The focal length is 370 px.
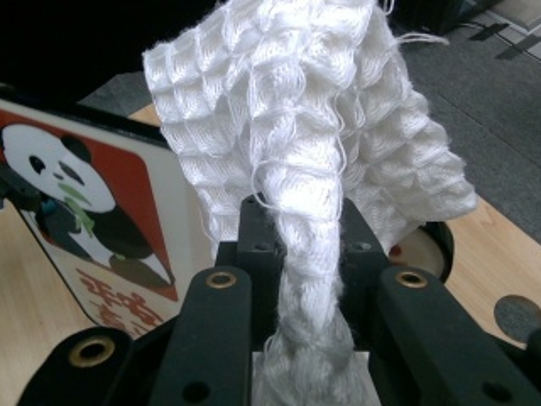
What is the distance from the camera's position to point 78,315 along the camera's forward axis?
1.424 ft

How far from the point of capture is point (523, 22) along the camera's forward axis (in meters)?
1.509

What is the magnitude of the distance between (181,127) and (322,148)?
46 millimetres

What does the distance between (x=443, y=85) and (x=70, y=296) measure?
1421mm

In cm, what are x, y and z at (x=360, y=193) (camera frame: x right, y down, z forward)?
(3.2, -0.3, 13.0)

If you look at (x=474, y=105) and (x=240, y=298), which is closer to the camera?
(x=240, y=298)

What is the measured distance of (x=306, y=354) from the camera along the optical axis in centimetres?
7.6

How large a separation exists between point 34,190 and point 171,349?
0.815 ft

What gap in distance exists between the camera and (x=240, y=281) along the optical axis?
0.070 m

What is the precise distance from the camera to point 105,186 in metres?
0.216

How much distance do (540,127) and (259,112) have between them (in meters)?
1.518

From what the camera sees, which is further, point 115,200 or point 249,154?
point 115,200

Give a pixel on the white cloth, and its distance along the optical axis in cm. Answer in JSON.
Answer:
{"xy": [305, 109], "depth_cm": 8.3}

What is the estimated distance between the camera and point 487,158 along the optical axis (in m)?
1.226

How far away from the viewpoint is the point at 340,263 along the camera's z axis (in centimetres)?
8.2

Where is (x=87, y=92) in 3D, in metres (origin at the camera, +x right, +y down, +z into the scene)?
(-0.673, -0.407, 1.331)

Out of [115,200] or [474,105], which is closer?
[115,200]

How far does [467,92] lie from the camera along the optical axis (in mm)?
1366
